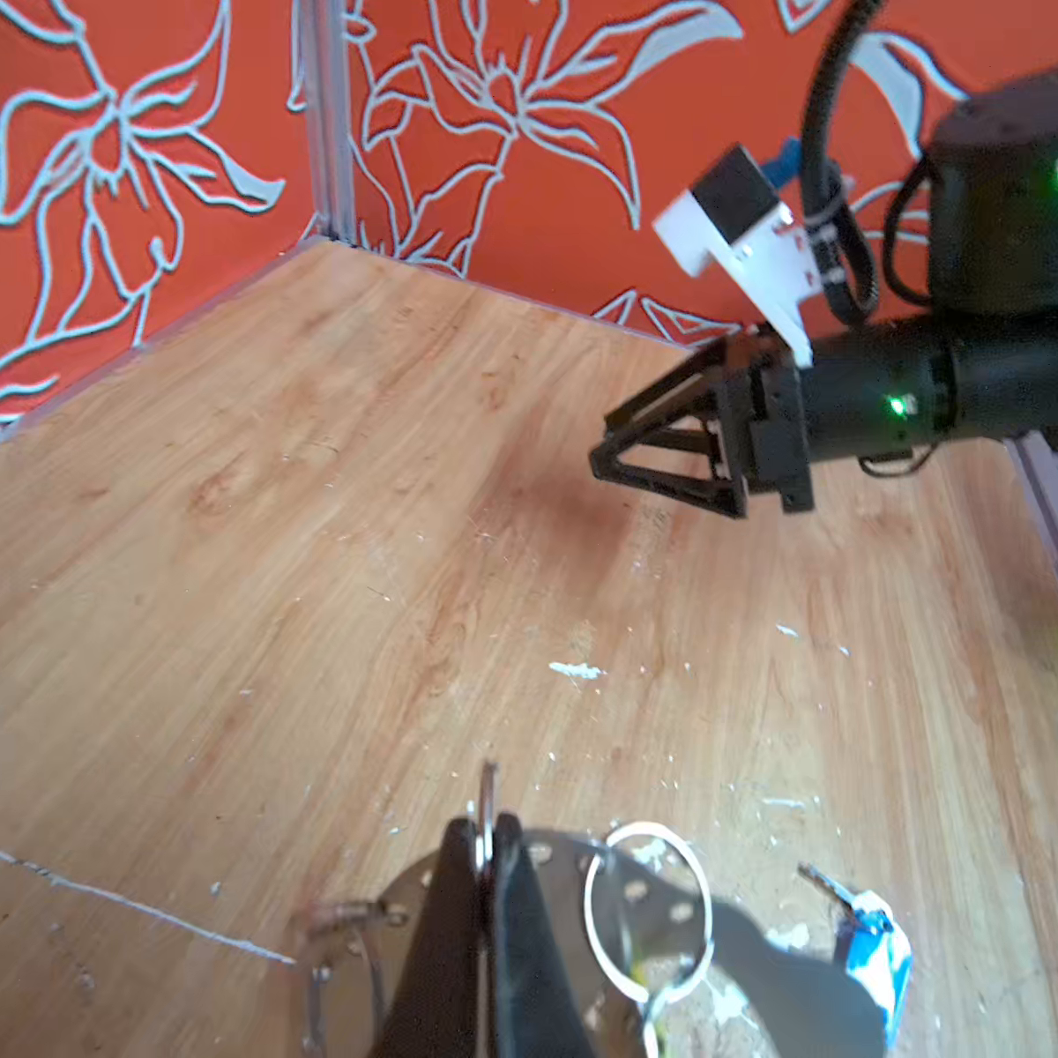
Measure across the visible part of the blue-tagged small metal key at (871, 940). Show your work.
Physical size ≈ 3.0 cm
Endpoints: (837, 960), (898, 925)
Size in pixels = √((898 − 837)² + (960 − 925)²) = 70 px
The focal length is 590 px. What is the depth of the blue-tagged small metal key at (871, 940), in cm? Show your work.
Depth = focal length × physical size ÷ size in pixels = 590 × 3.0 ÷ 70 = 25.3 cm
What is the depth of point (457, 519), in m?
0.404
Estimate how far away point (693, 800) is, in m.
0.291
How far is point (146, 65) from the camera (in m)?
0.462
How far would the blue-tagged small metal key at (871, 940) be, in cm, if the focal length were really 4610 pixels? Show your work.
Depth = focal length × physical size ÷ size in pixels = 4610 × 3.0 ÷ 70 = 197.6 cm
